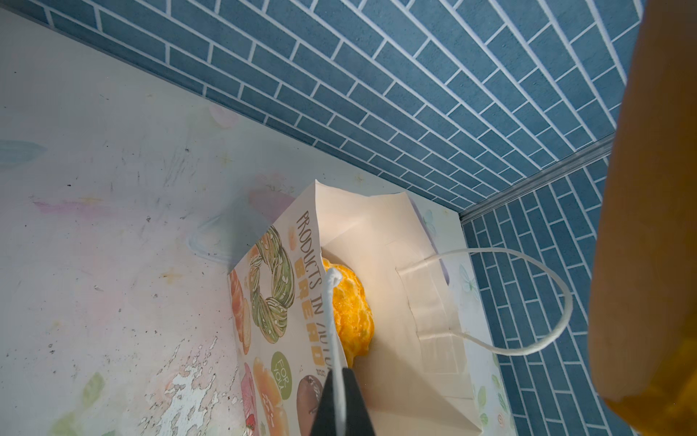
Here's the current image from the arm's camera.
Point (138, 94) is at a depth of 41.1 centimeters.
Relative to the camera, point (273, 176) sits at a depth of 50.2 centimeters.
Comparing point (67, 177) with point (371, 311), the nearer to the camera is point (371, 311).
The camera sees point (298, 251) at a depth of 19.3 centimeters.
